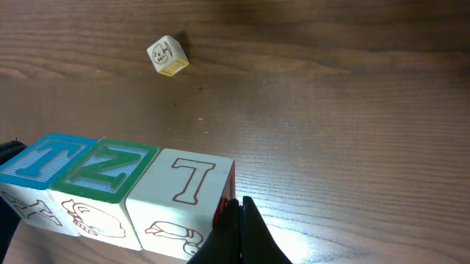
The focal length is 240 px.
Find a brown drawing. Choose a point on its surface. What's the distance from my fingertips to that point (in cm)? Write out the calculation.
Where the fingertips would meet: pixel (232, 218), depth: about 9.5 cm
Brown drawing: pixel (95, 221), depth: about 8.6 cm
Forward = object depth - fingertip depth = 8.6 - 9.5 = -0.9 cm
Right of the fingertips: about -4.9 cm
Down from the fingertips: about -0.2 cm
Total distance = sqrt(forward^2 + right^2 + down^2) = sqrt((-0.9)^2 + (-4.9)^2 + (-0.2)^2) = 5.0 cm
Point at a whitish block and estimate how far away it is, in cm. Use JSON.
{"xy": [183, 191], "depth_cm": 7.8}
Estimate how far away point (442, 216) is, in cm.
21.8
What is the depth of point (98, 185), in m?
0.08
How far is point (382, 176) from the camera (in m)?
0.23
